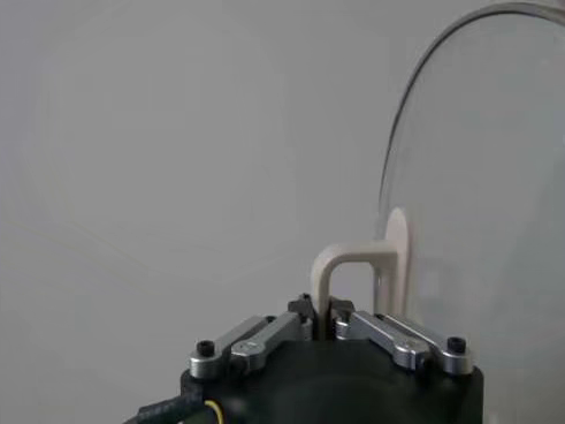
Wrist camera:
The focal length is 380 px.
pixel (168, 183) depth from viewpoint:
0.656 m.
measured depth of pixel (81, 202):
0.704 m.
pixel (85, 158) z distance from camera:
0.678 m.
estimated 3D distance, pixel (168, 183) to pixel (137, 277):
0.198 m.
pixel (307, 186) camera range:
0.602 m.
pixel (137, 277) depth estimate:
0.720 m.
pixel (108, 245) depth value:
0.717 m.
